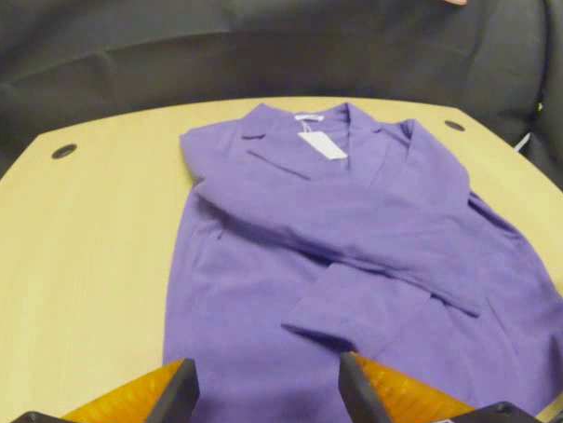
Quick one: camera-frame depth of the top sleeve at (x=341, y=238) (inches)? 10.7
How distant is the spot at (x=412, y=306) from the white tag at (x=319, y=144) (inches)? 13.3
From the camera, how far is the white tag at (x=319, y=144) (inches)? 19.1
